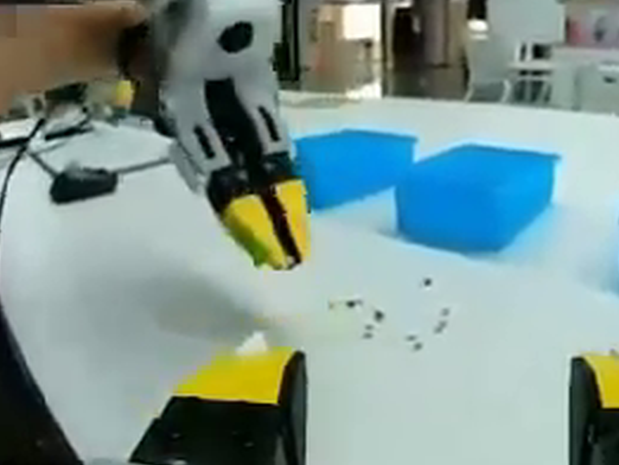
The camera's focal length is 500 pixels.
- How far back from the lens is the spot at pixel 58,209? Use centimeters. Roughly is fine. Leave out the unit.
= 58
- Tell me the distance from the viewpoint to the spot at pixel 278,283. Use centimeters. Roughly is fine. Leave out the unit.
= 39
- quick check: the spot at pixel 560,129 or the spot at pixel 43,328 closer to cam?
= spot at pixel 43,328
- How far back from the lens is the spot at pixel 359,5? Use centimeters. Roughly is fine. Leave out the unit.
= 421
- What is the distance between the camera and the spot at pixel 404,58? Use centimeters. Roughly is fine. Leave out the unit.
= 423
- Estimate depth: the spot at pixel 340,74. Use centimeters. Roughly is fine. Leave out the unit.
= 447
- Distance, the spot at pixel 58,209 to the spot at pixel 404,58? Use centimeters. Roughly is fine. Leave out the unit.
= 413
